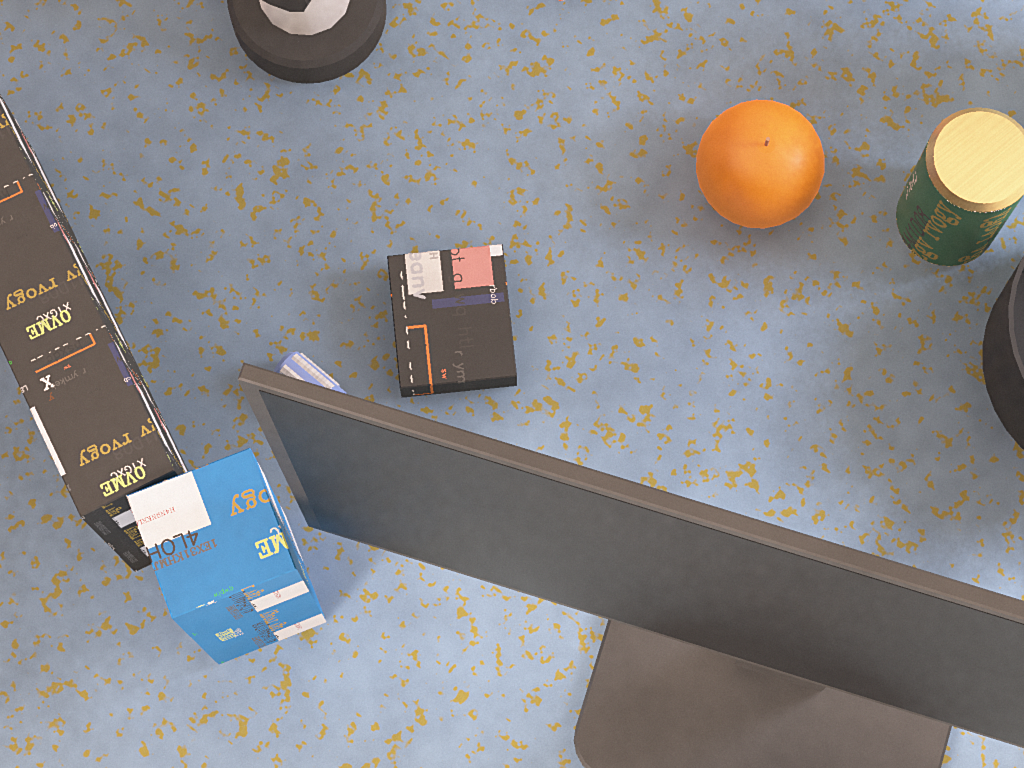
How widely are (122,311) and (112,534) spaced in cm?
20.6

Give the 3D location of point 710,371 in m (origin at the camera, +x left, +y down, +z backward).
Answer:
(-0.127, -0.008, -1.499)

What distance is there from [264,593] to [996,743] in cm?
47.2

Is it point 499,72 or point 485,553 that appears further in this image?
point 499,72

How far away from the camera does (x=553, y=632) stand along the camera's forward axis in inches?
57.47

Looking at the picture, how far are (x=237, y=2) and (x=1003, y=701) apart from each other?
673 mm

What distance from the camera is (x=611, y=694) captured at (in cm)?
144.1

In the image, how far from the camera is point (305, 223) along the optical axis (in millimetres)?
1523

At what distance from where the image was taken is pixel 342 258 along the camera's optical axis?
1517mm

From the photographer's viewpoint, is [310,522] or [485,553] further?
[310,522]

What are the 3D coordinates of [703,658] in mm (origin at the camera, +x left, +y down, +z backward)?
(-118, 169, -1446)

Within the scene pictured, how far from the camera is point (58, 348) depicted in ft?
4.28

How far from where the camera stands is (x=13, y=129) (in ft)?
4.49

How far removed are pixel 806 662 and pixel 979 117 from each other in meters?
0.36

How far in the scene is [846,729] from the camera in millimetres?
1435

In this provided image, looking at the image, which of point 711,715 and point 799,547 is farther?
point 711,715

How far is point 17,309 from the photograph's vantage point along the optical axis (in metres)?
1.31
